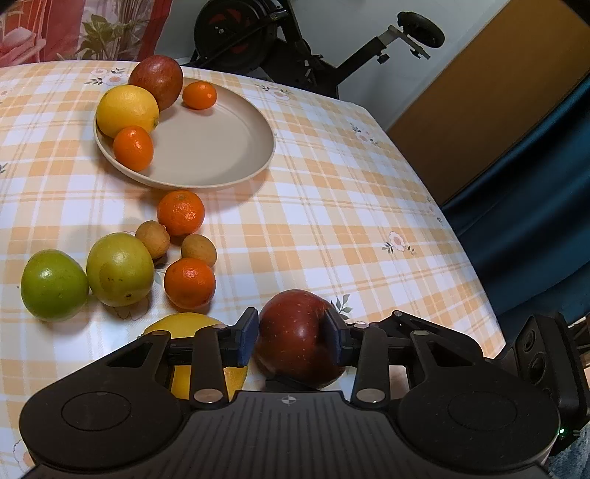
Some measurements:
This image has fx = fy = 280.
Query: Can you tell me which is farther away, the beige plate at (221, 155) or the dark red apple at (295, 336)?
Result: The beige plate, by depth.
Query: Which sits further from the lens, the spot at (349, 300) or the large yellow fruit at (184, 325)?
Result: Looks like the spot at (349, 300).
Query: Please tell me the depth of the exercise bike at (280, 40) as seen from the camera. Roughly is fine.
Result: Looks like 96 centimeters.
Query: I'm trying to tell which is farther from the camera, the reddish apple at (156, 80) or the lemon at (127, 110).
Result: The reddish apple, I'd say.
Query: Find the real distance, not the image one, between the yellow-green fruit at (119, 269) and the lemon at (127, 110). Roughly is fine.
Result: Roughly 15 centimeters.
